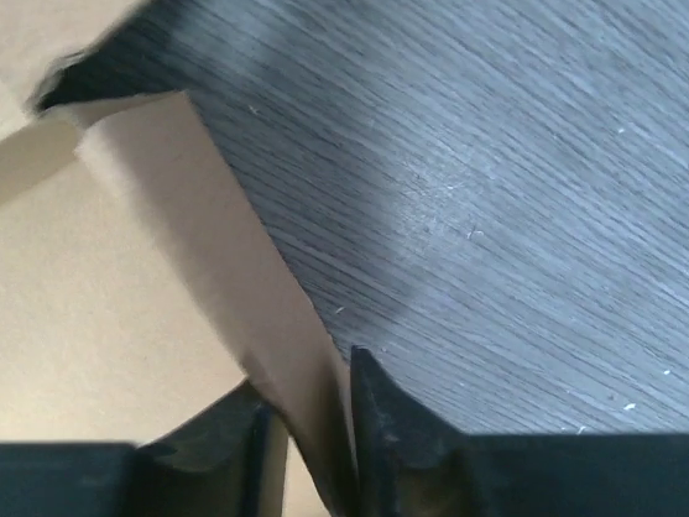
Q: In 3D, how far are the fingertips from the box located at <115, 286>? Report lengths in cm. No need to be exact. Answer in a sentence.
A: The fingertips are 7 cm from the box located at <115, 286>.
